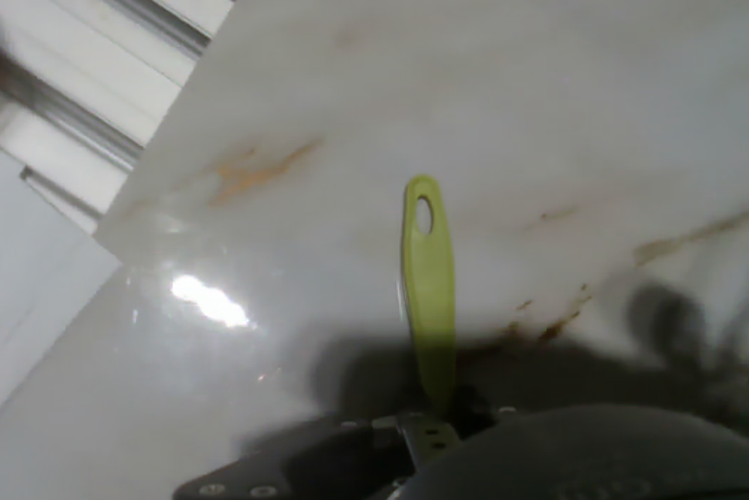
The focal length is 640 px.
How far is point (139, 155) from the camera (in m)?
0.218
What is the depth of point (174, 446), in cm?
20.6
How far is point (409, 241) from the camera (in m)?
0.221
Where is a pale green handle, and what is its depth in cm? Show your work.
Pixel: (428, 274)
Endpoints: (426, 176), (431, 399)
Size in the image = sqrt((431 - 426)^2 + (399 - 176)^2) = 223 px
True size ≈ 7.7 cm
Depth = focal length * true size / size in the image = 640 * 7.7 / 223 = 22.1 cm
